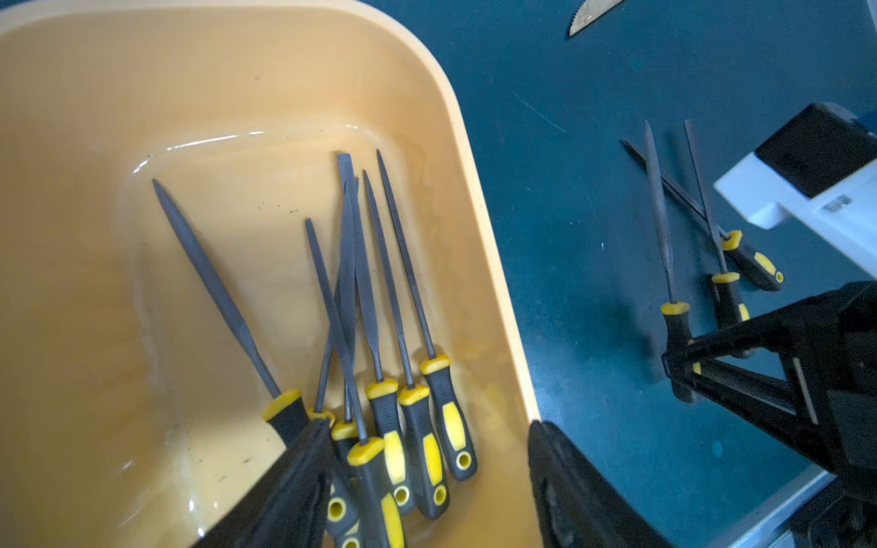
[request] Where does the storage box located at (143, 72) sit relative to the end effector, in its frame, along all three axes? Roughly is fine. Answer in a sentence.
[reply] The end effector reaches the storage box located at (143, 72) with its fingertips after moving 4 inches left, 4 inches up and 3 inches forward.
